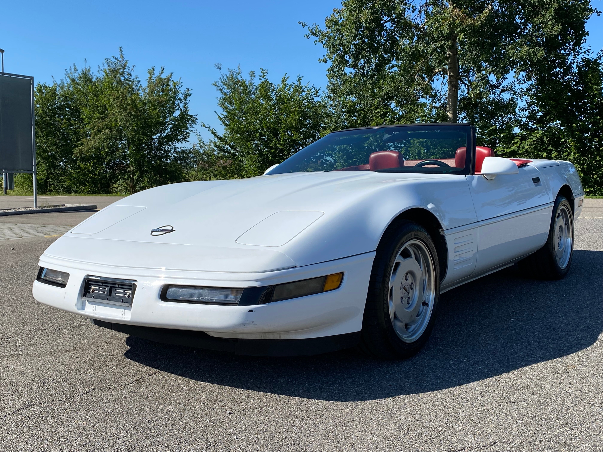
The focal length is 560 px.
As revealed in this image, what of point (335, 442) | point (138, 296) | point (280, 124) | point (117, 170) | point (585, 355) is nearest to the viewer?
point (335, 442)

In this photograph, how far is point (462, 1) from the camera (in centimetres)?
1750

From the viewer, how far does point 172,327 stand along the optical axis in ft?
7.82

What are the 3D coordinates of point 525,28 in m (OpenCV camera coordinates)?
(7.19, -6.36, 18.05)

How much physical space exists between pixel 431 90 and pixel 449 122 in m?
17.7

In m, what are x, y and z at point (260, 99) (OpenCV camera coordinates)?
(-1.95, -6.06, 26.80)

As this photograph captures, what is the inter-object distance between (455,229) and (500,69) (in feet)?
52.4

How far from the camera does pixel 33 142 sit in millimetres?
14195

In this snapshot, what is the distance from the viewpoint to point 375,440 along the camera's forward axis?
2.04 metres

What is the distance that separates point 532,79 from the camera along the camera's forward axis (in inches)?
742

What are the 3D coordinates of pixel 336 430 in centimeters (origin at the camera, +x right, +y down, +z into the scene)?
(13, 78, 213)

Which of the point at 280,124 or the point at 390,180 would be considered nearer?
the point at 390,180

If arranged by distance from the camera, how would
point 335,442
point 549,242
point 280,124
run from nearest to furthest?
point 335,442 < point 549,242 < point 280,124

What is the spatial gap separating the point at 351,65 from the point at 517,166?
54.1 feet

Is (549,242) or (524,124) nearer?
(549,242)

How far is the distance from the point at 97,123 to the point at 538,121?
2331 cm

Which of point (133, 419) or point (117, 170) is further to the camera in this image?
point (117, 170)

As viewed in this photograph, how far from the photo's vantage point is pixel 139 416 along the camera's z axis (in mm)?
2275

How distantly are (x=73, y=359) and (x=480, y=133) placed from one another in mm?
17623

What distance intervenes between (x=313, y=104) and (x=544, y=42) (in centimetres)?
1035

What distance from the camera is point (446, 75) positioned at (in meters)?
20.6

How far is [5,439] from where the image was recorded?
2.09 metres

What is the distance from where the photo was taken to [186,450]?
199 cm
